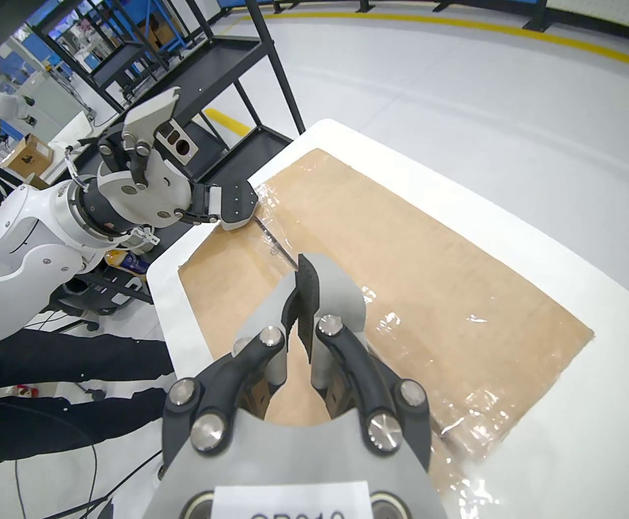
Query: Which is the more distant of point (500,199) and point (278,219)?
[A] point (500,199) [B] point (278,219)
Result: [A] point (500,199)
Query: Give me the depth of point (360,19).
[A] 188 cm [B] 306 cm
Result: [A] 188 cm
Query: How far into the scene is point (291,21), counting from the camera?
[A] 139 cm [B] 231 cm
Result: [B] 231 cm
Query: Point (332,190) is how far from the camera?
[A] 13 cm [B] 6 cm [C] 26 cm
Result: [C] 26 cm
